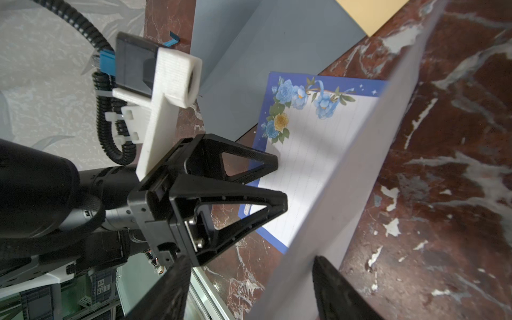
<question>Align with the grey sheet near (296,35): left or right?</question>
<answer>That's right.</answer>
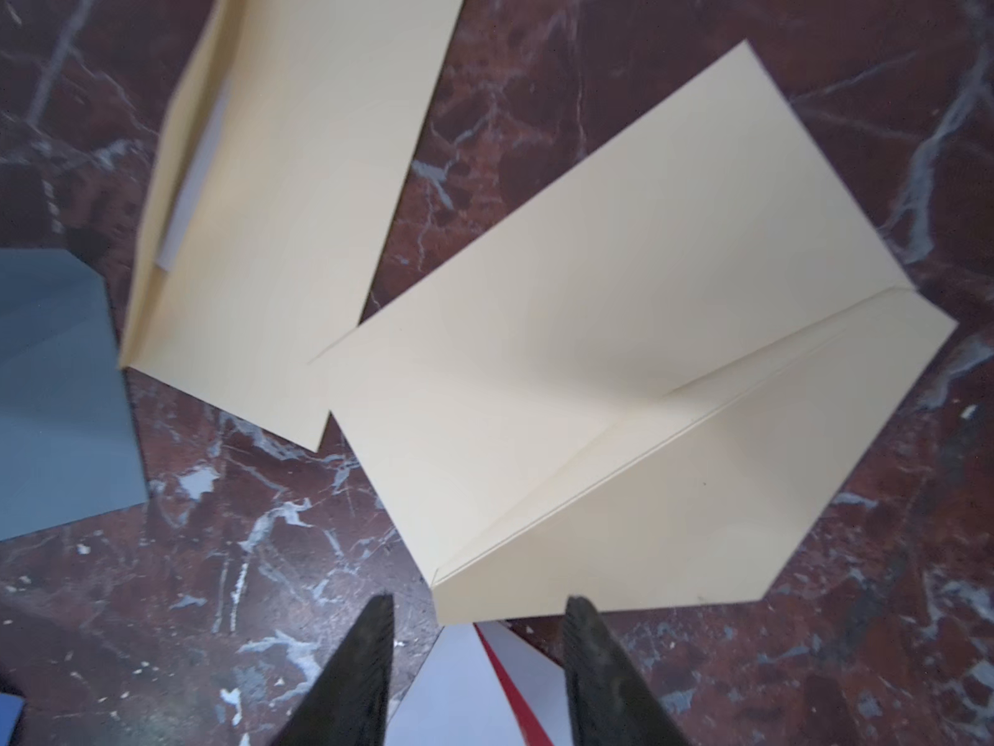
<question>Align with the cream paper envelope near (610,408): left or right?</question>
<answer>That's right.</answer>
